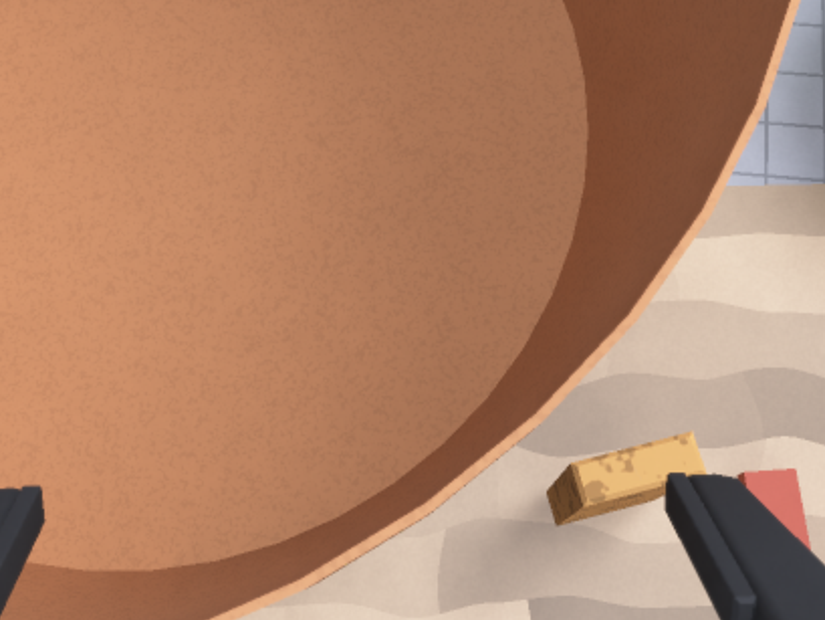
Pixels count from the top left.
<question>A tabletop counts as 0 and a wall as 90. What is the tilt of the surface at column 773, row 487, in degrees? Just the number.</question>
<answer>0</answer>
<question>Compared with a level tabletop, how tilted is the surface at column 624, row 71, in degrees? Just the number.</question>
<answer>80</answer>
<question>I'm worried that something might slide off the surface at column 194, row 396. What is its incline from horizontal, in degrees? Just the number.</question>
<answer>0</answer>
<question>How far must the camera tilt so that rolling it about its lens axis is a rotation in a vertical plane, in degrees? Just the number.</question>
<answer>76</answer>
